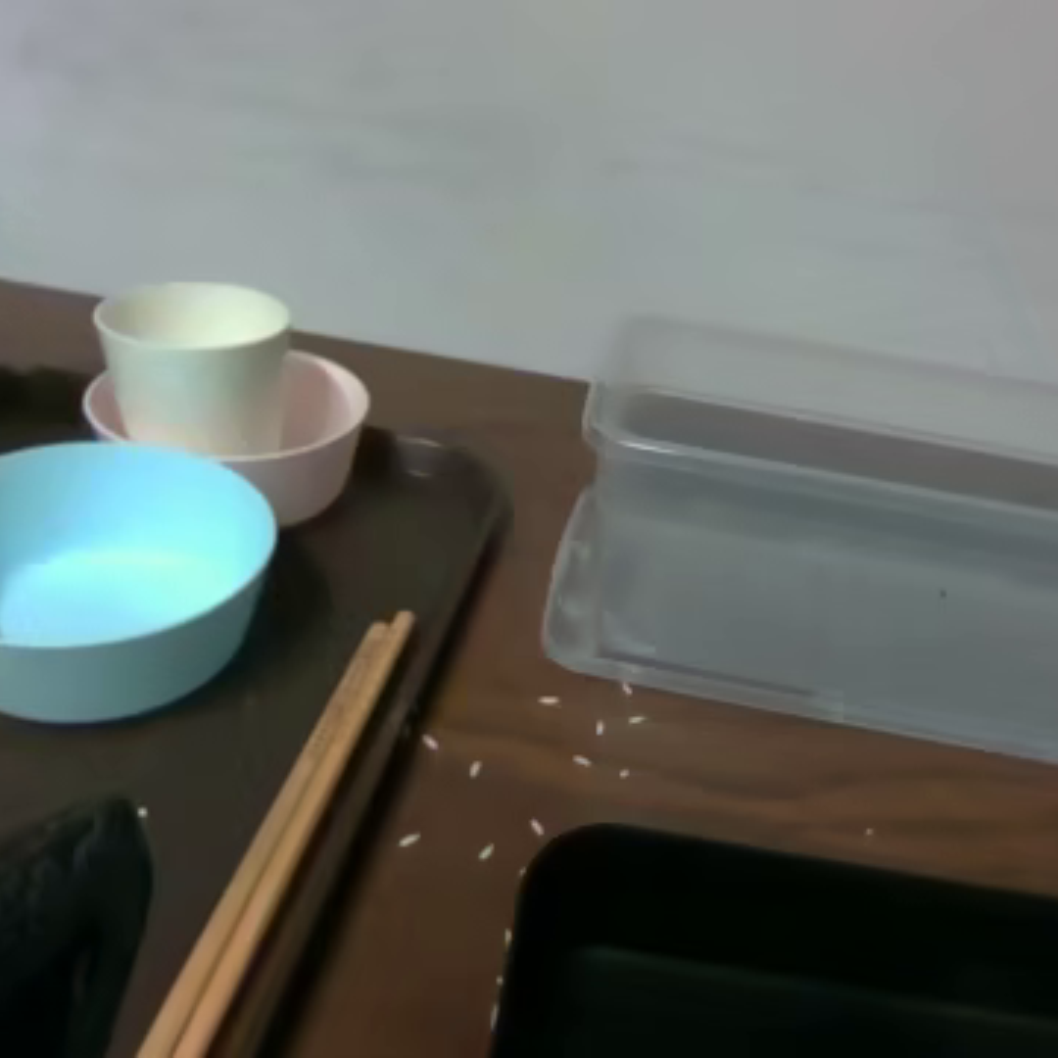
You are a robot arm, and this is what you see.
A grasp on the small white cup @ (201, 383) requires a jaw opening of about 64 mm.
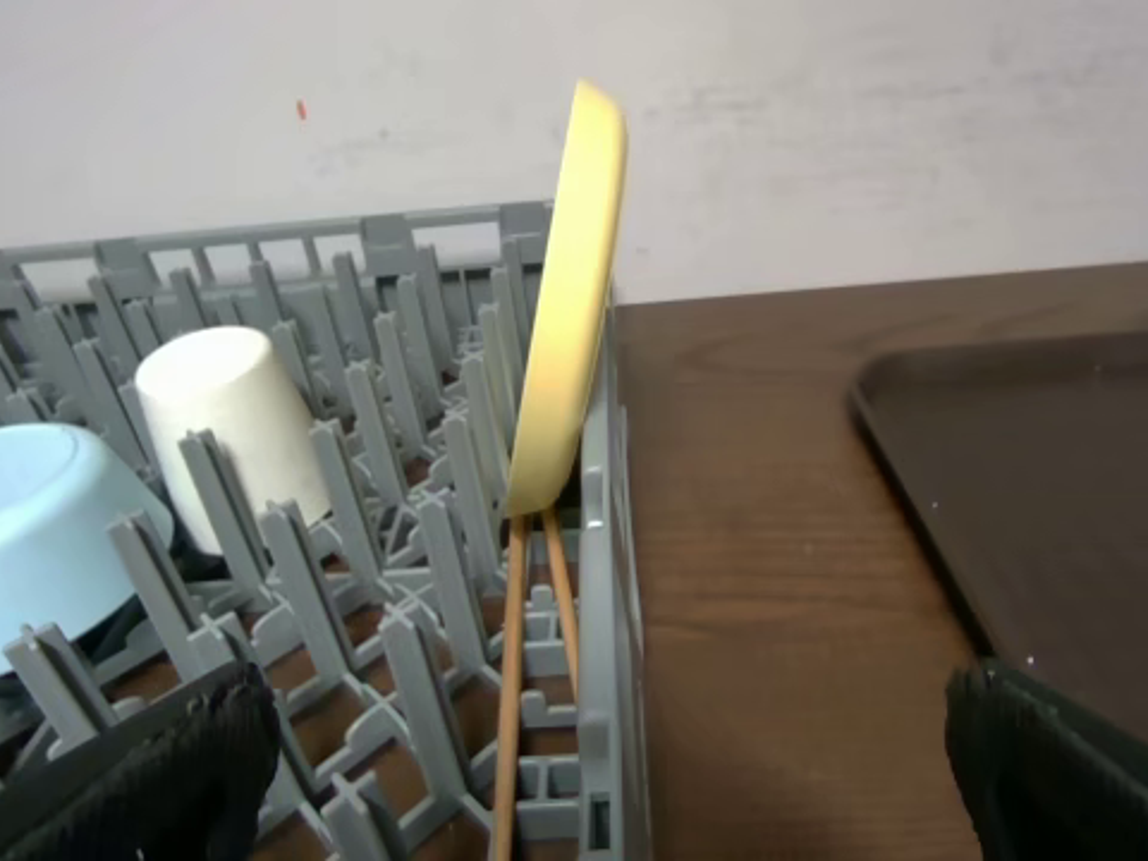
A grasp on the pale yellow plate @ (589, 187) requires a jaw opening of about 21 mm.
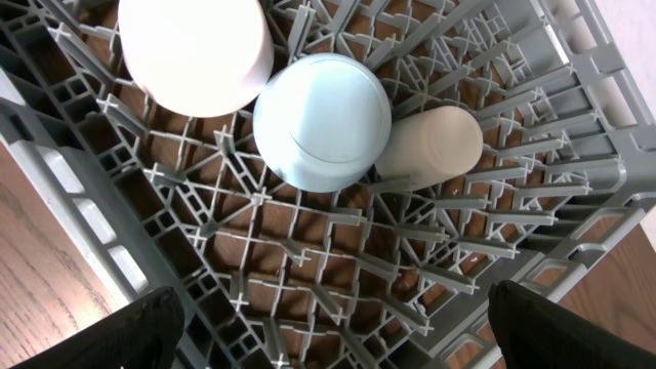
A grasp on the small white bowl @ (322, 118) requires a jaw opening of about 112 mm.
